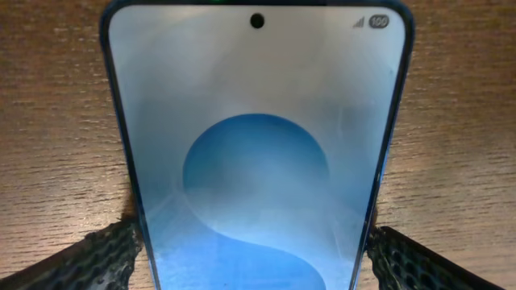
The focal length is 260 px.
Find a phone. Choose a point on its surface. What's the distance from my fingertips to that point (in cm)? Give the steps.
Where the fingertips would meet: pixel (256, 238), depth ≈ 9.5 cm
Phone: pixel (256, 81), depth ≈ 6.7 cm
Forward = object depth - fingertip depth = 6.7 - 9.5 = -2.8 cm
Right of the fingertips ≈ 0.0 cm
Down from the fingertips ≈ -5.0 cm
Straight-line distance = sqrt(forward^2 + right^2 + down^2) = sqrt((-2.8)^2 + 0.0^2 + (-5.0)^2) = 5.7 cm
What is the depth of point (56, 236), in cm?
9.7
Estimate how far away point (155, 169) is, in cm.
7.7
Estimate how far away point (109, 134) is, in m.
0.081
